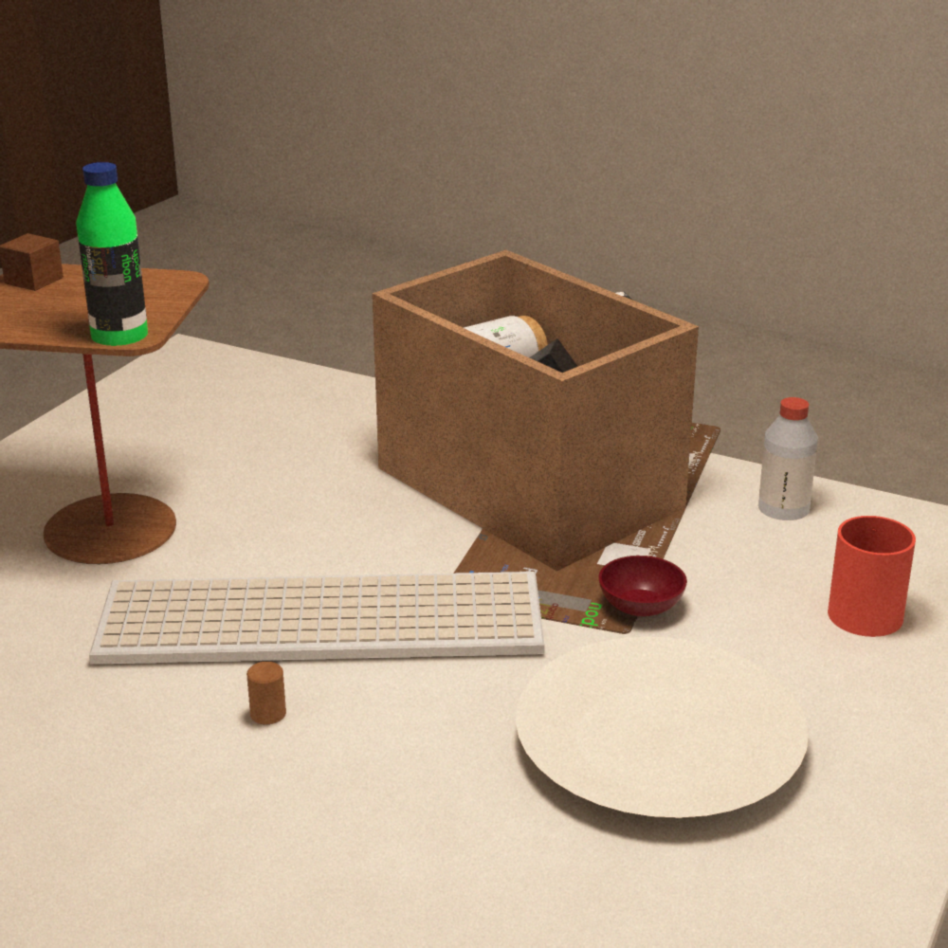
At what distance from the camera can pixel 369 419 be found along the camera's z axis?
1.967 meters

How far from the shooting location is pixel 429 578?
161.1 cm

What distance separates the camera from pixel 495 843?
1.297 meters

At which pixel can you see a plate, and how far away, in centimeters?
(662, 726), 142.4 centimeters

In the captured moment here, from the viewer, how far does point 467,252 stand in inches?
183.86

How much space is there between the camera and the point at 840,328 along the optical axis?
4.120 m

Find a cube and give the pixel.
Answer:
[31,262]

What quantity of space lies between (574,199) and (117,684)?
122.92 inches

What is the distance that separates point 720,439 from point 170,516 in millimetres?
2145

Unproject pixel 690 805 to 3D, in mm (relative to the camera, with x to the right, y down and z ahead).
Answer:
(180, 275, 1315)

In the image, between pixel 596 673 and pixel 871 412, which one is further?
pixel 871 412

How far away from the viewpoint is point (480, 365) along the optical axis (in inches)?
64.54

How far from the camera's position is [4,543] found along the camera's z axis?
1711 mm

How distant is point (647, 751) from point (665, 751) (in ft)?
0.055

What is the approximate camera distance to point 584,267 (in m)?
4.471

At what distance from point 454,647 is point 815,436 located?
1.596 feet

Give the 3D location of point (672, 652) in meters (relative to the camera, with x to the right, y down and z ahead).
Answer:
(0.188, 0.169, 1.498)

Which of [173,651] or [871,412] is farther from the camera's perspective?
[871,412]

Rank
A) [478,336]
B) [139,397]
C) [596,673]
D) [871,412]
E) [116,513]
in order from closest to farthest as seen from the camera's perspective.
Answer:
[596,673], [478,336], [116,513], [139,397], [871,412]
